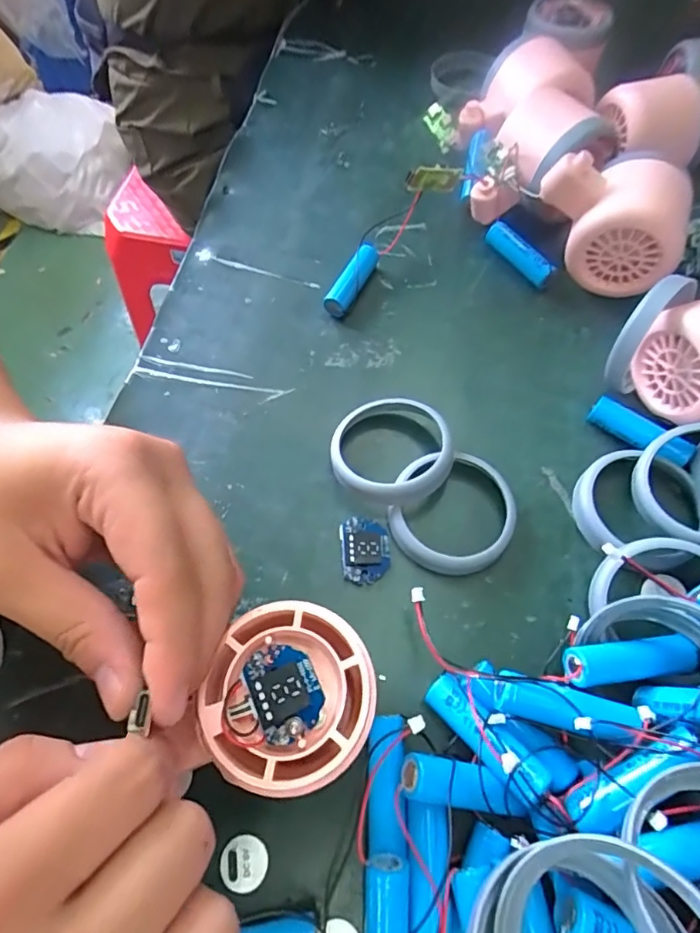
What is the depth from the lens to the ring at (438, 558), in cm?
24.0
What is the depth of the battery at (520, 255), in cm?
31.4
